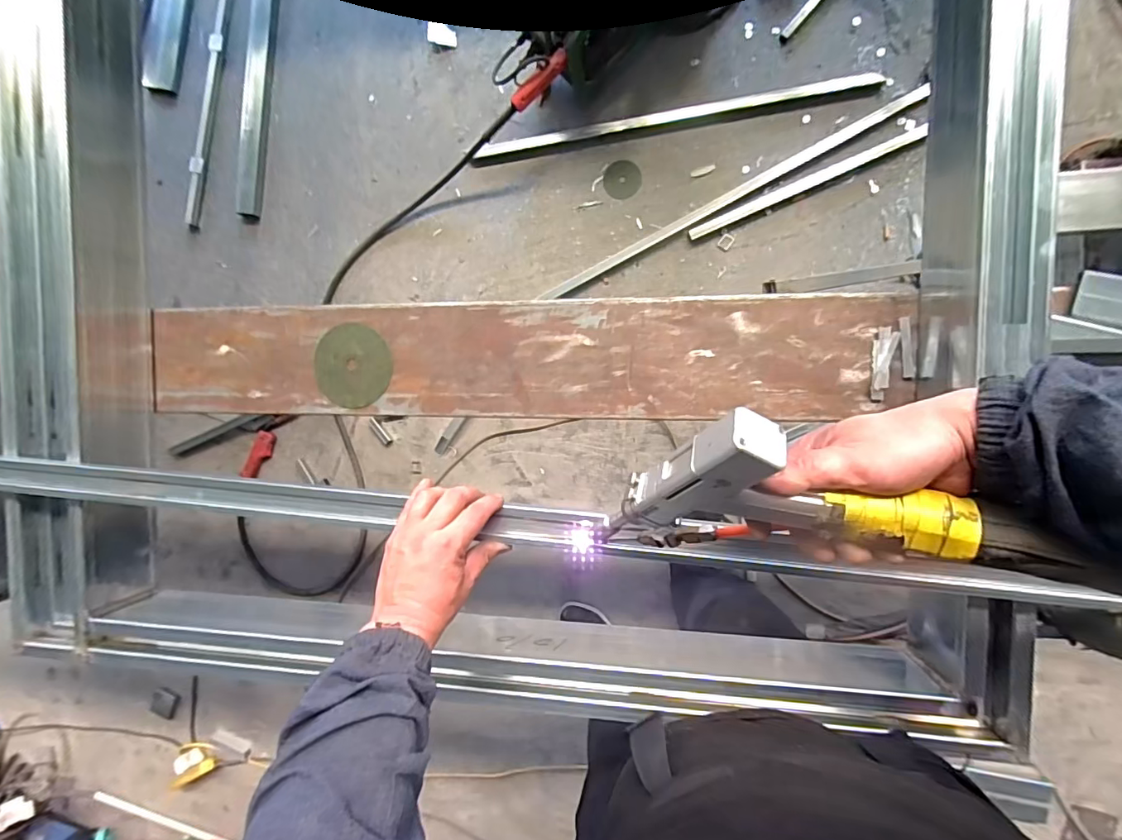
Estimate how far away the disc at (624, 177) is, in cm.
126.7
